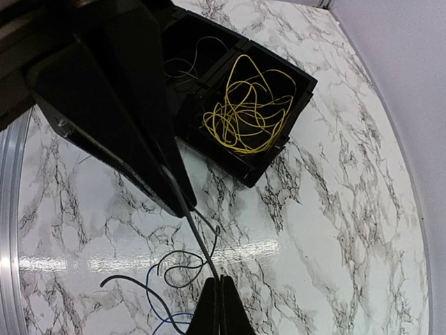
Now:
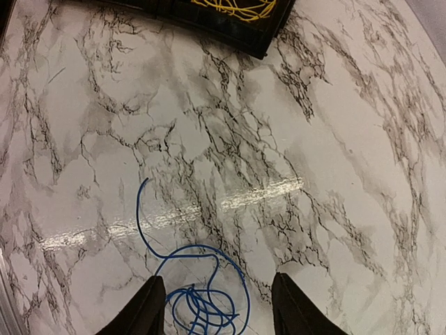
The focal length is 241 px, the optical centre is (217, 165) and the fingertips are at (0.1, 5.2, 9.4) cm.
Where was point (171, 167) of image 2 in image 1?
[174, 257]
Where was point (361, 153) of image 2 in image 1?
[314, 258]
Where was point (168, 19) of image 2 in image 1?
[184, 141]
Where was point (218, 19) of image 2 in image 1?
[222, 152]
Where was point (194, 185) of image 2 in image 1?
[189, 273]
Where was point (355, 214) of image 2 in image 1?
[303, 301]
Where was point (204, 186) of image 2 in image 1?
[196, 274]
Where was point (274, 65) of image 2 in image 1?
[260, 187]
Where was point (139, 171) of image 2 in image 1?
[150, 256]
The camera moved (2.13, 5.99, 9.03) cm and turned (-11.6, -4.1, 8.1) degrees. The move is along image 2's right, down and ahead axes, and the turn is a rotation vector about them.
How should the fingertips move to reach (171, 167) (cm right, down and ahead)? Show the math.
In image 1: (174, 257)
Lens distortion: too large to triangulate
Estimated depth ≈ 21.7 cm
Right of the camera = (x − centre x) × depth / focal length = (171 − 217) × 21.7 / 241 = -4.1 cm
Down from the camera = (y − centre y) × depth / focal length = (167 − 165) × 21.7 / 241 = 0.2 cm
Offset = (right, down, depth) − fingertips = (-4.1, 0.2, 21.7) − (0.1, 5.2, 9.4) = (-4.2, -5.0, 12.3) cm
Would the fingertips close on that exact spot? no
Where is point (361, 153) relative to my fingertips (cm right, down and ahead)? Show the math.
In image 1: (314, 258)
Lens distortion: too large to triangulate
Estimated depth ≈ 22.5 cm
Right of the camera ≈ 15.4 cm
Down from the camera ≈ -1.3 cm
Offset = (right, down, depth) − fingertips = (15.4, -1.3, 22.5) − (0.1, 5.2, 9.4) = (15.3, -6.5, 13.1) cm
Would the fingertips close on that exact spot? no
